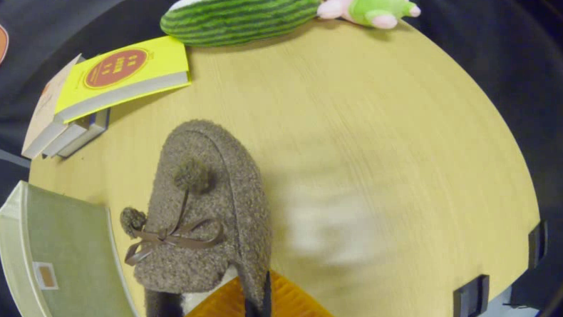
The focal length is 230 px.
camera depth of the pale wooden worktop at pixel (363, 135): 0.31 meters
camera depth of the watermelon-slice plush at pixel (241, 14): 0.31 meters
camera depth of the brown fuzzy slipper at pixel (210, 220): 0.13 meters
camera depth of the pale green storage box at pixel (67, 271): 0.17 meters
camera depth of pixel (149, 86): 0.35 meters
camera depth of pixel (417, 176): 0.28 meters
